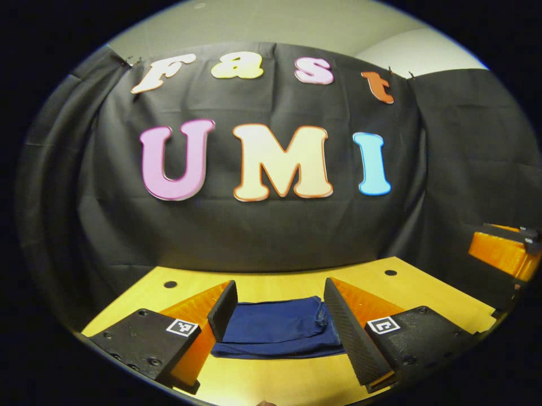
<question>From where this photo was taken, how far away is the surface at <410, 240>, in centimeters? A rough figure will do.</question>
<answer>The surface at <410, 240> appears at a camera distance of 67 centimeters.</answer>
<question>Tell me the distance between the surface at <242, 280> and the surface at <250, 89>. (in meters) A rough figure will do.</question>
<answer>In the real scene, the surface at <242, 280> and the surface at <250, 89> are separated by 0.85 meters, point to point.</answer>
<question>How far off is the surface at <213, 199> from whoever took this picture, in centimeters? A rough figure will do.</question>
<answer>The z-distance from the camera to the surface at <213, 199> is 59 centimeters.</answer>
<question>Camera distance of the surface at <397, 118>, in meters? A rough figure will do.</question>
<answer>Along the camera's viewing axis, the surface at <397, 118> is 0.63 meters out.</answer>
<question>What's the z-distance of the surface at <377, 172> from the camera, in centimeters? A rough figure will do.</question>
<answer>The distance between the lens and the surface at <377, 172> is 60 centimeters.</answer>
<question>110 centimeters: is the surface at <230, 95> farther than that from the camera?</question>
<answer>No.</answer>
